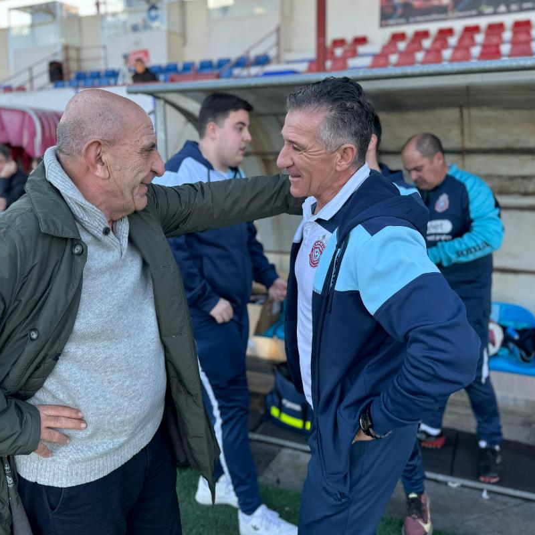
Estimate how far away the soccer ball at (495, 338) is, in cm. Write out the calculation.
Opposite edges: (492, 320), (491, 356)
Real size ~ 22.5 cm
Apparent size = sqrt((492 - 491)**2 + (356 - 320)**2) = 36 px
Focal length ~ 570 px
Distance from the camera = focal length * real size / apparent size = 570 * 22.5 / 36 = 356.2 cm
